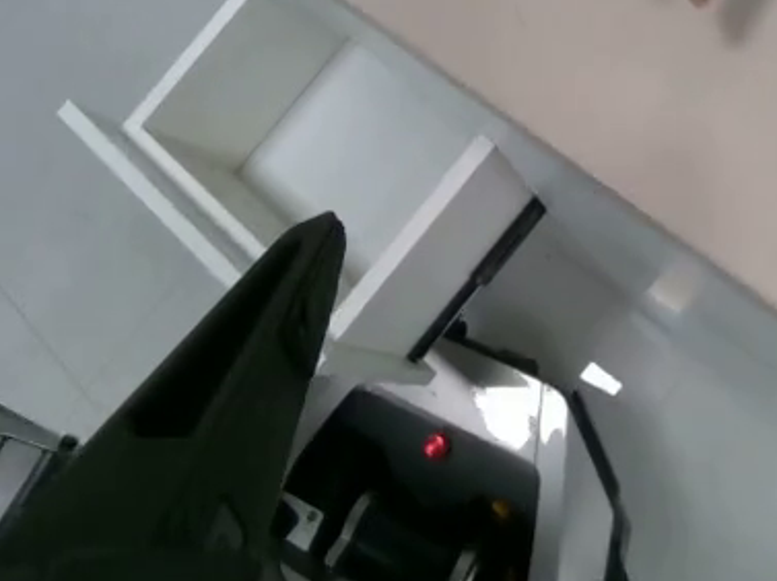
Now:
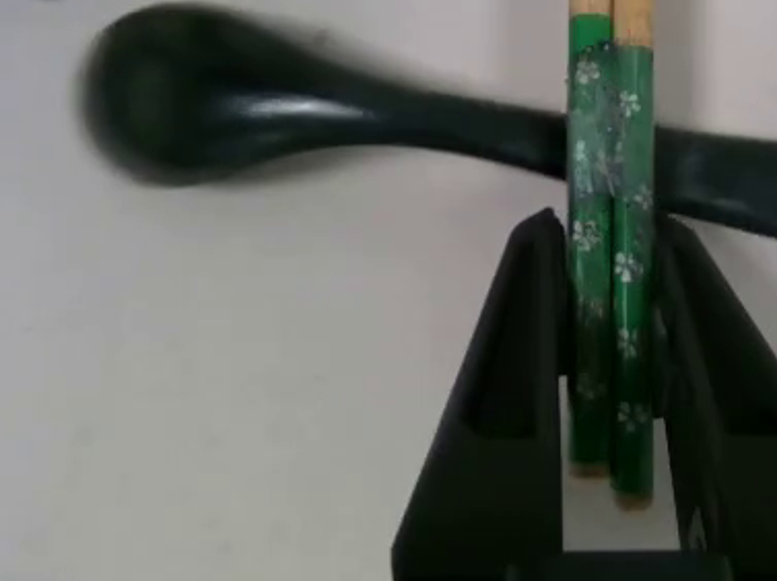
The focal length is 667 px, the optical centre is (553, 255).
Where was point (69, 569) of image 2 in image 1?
[409, 22]
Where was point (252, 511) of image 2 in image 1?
[527, 11]
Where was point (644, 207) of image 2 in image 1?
out of view
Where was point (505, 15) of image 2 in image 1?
out of view
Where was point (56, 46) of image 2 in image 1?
out of view
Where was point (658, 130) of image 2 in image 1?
out of view
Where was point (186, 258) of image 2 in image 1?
out of view
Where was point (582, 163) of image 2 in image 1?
out of view
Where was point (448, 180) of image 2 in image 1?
out of view
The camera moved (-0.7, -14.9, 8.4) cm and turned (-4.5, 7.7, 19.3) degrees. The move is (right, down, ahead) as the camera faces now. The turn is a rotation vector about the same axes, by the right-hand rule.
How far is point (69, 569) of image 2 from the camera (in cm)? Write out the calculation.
Same point in image 1: (409, 22)
Lens distortion: small
With the camera's turn undone = (409, 22) rotated by (4.5, -7.7, -19.3) degrees = (223, 32)
Shift in y = 32 − 569 = -537 px
Pixels from centre = 32 − 255 = -223 px
Depth = (focal length × move down − pixels from centre × move ahead) ÷ shift = (667 × (-14.9) − (-223) × 8.4) ÷ (-537) = (-9938.3 − (-1873.2)) ÷ (-537) = -8065.1 ÷ (-537) = 15.0 cm
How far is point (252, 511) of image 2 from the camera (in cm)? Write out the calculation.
Same point in image 1: (527, 11)
Lens distortion: small
With the camera's turn undone = (527, 11) rotated by (4.5, -7.7, -19.3) degrees = (342, -16)
Shift in y = -16 − 511 = -527 px
Pixels from centre = -16 − 255 = -271 px
Depth = (focal length × move down − pixels from centre × move ahead) ÷ shift = (667 × (-14.9) − (-271) × 8.4) ÷ (-527) = (-9938.3 − (-2276.4)) ÷ (-527) = -7661.9 ÷ (-527) = 14.5 cm
